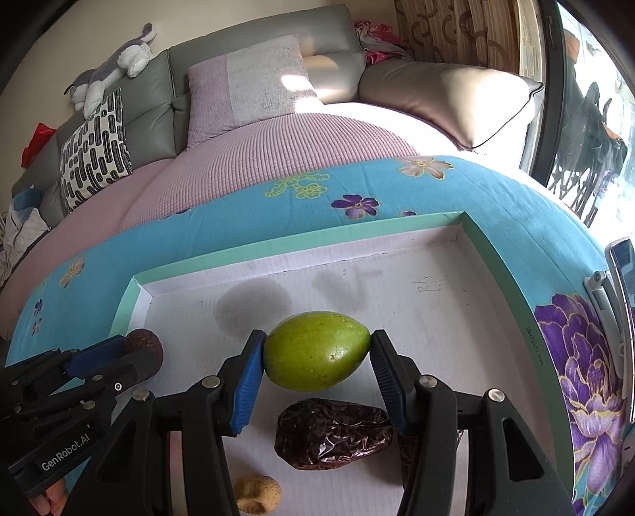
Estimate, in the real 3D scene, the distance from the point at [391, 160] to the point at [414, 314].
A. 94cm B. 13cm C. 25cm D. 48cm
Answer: C.
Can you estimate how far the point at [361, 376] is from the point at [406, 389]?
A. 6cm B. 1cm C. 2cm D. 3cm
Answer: A.
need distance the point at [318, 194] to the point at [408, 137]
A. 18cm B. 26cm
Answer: B.
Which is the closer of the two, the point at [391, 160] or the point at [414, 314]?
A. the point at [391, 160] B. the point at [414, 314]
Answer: B.
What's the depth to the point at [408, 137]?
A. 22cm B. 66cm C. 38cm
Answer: C.
